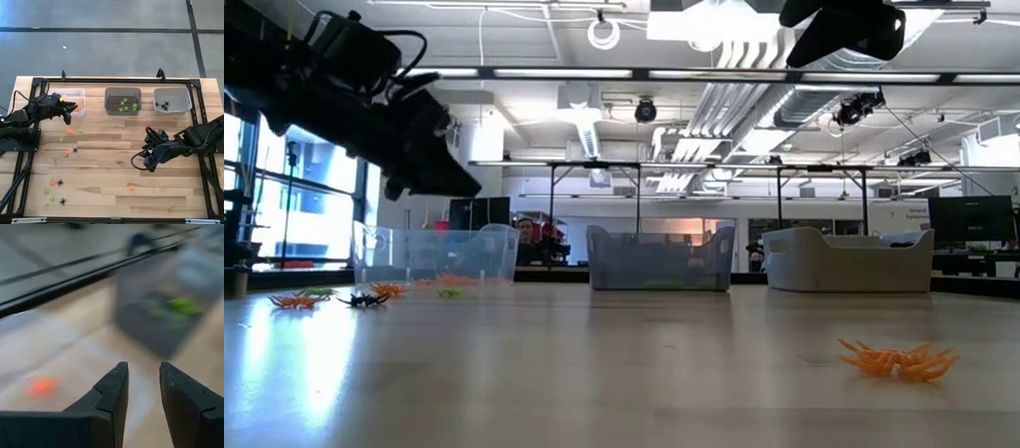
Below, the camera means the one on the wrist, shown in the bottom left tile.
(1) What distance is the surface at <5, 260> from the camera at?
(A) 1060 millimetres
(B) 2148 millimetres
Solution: (B)
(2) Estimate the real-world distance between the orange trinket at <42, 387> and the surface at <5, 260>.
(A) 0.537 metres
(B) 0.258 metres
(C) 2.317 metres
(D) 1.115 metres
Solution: (C)
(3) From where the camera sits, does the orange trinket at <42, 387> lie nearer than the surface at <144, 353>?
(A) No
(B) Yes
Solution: (B)
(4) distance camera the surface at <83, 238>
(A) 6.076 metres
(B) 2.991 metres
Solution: (B)
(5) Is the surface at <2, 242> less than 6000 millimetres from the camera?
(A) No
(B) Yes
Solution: (B)
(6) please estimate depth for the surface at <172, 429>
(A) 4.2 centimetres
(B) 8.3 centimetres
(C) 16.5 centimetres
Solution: (B)
